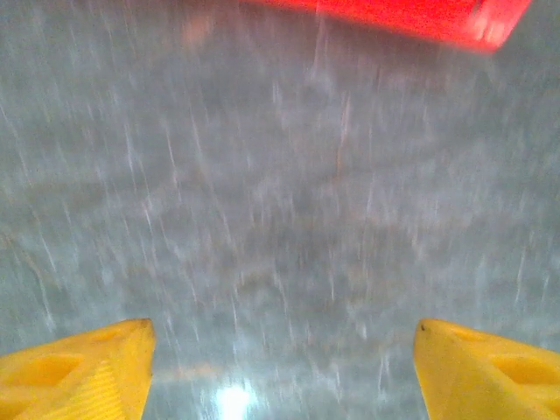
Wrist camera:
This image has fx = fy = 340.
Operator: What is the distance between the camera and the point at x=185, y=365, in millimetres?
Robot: 170 millimetres.
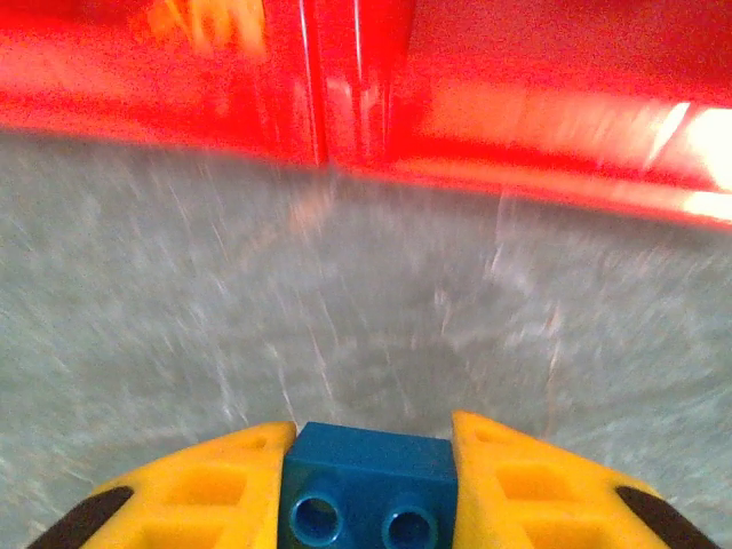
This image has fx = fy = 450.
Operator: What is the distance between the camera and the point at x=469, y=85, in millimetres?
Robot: 94 millimetres.
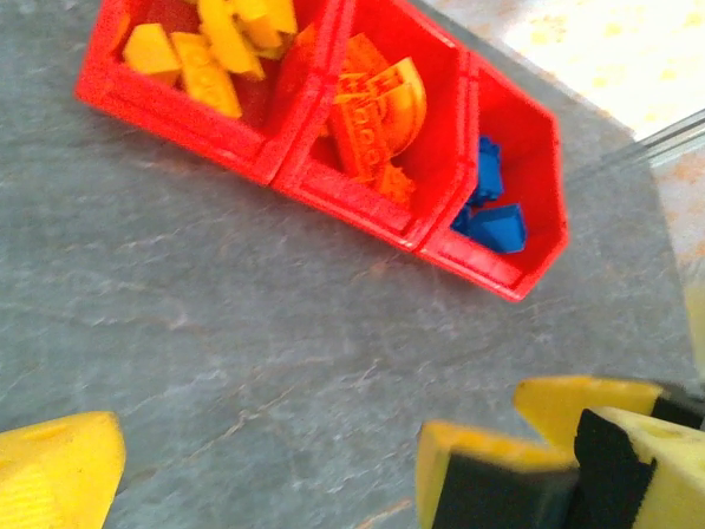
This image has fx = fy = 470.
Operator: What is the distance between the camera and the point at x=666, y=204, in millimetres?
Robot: 787 millimetres.
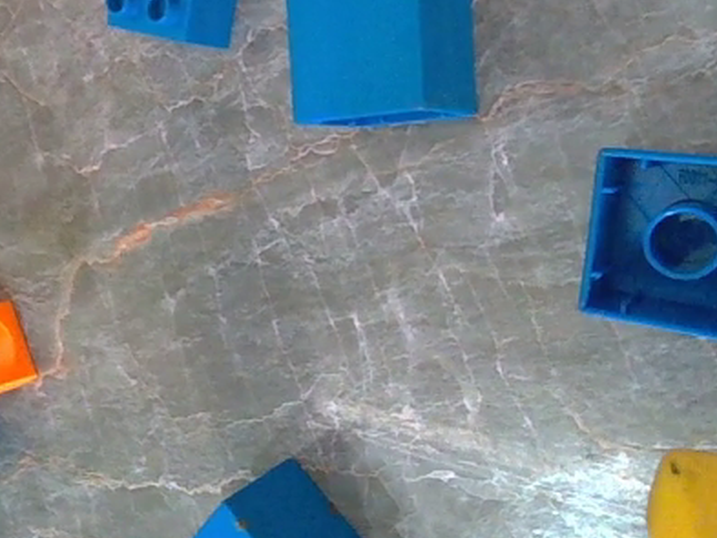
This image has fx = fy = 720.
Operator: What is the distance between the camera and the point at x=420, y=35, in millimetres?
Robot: 140 millimetres.
